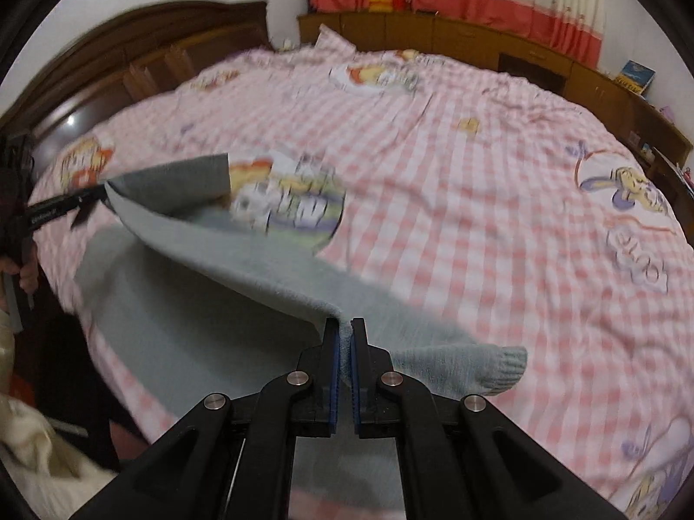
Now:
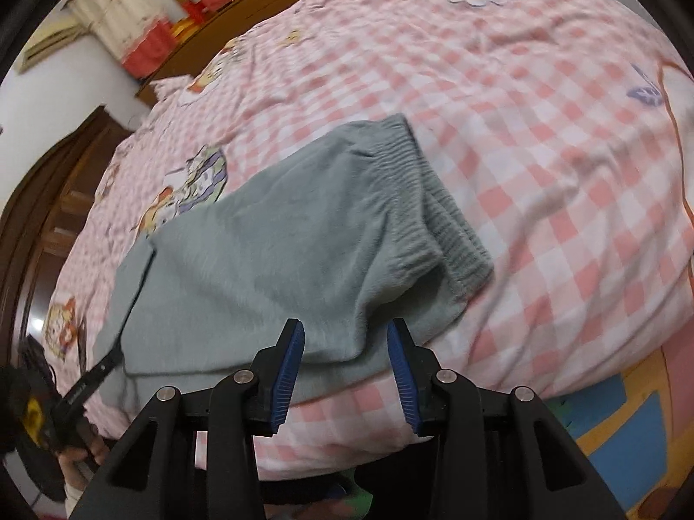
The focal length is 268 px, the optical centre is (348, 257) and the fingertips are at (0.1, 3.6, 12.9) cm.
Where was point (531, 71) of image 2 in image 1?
[594, 376]
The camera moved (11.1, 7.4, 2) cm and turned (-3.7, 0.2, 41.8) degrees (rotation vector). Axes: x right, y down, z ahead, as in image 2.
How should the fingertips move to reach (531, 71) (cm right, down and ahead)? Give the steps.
Match in image 1: (594, 376)
Lens distortion: too large to triangulate
Depth ≈ 14.9 cm
Right of the camera ≈ 16.0 cm
Down from the camera ≈ -16.4 cm
From the fingertips = (right, down, depth) - fingertips = (16.0, -16.4, 14.9) - (0.1, 3.6, 12.9) = (15.9, -20.0, 2.0) cm
Between the fingers? no
